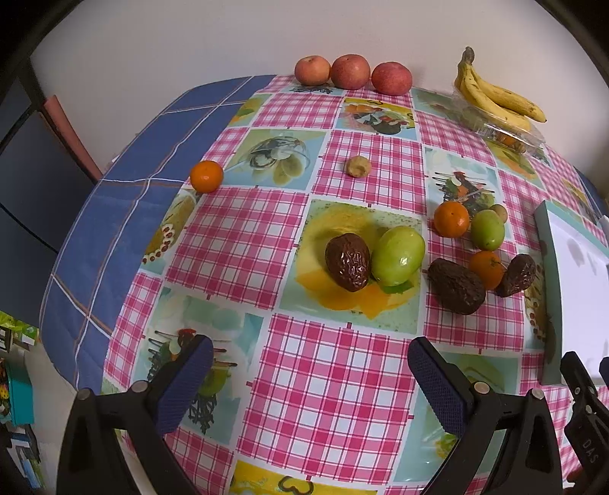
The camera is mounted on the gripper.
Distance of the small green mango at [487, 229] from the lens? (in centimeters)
16.5 cm
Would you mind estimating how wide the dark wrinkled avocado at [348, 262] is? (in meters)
0.035 m
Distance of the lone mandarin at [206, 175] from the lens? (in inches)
8.9 in
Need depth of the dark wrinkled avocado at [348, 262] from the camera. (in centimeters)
16.9 cm
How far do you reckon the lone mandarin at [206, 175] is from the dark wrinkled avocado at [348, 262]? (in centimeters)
18.0 cm
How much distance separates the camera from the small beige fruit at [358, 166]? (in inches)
8.8 in
